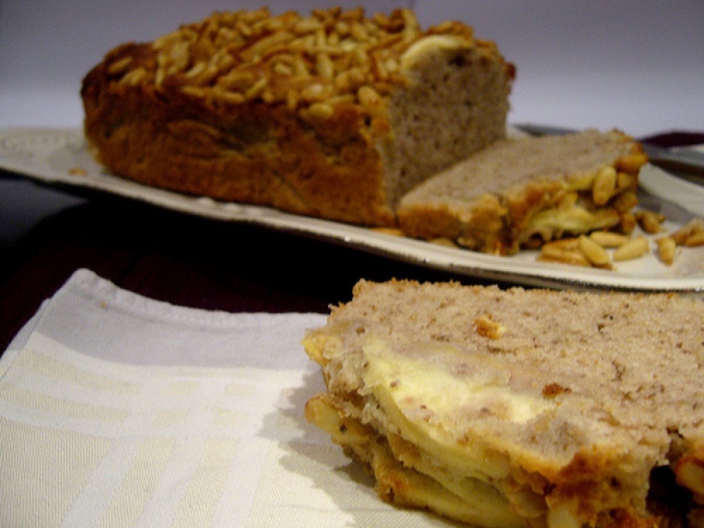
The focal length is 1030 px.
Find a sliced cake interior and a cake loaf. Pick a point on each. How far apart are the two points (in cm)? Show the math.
Sliced cake interior: at (528, 191), depth ≈ 40.3 cm
Cake loaf: at (299, 107), depth ≈ 43.0 cm
Offset in the image plane ≈ 9.8 cm
Depth offset = 43.0 − 40.3 = 2.7 cm
Distance = √(offset in the image plane² + depth offset²) = √(9.8² + 2.7²) = 10.2 cm
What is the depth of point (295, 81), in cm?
43.5
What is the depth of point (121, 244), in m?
0.436
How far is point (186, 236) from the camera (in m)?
0.444
